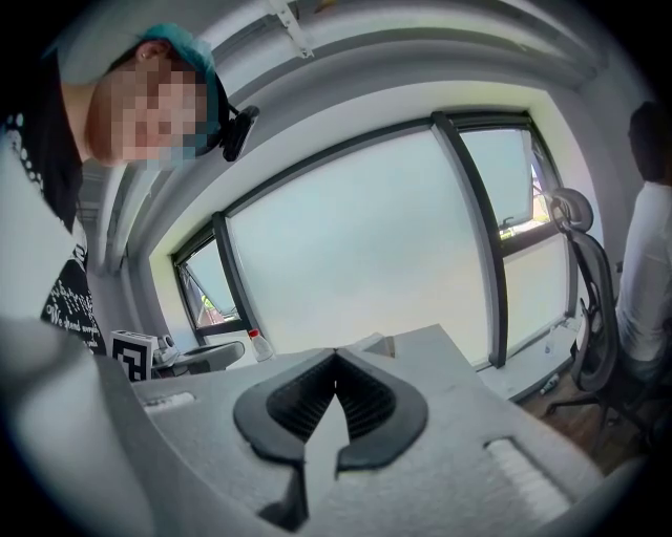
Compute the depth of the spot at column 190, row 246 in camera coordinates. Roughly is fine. Roughly 118 centimeters.
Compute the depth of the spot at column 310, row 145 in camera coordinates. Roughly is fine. Roughly 74 centimeters.
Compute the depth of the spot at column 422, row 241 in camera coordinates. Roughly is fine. Roughly 84 centimeters.
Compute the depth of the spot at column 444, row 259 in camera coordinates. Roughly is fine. Roughly 83 centimeters.
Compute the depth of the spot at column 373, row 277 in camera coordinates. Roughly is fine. Roughly 93 centimeters.
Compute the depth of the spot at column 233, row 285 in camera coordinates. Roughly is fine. Roughly 106 centimeters.
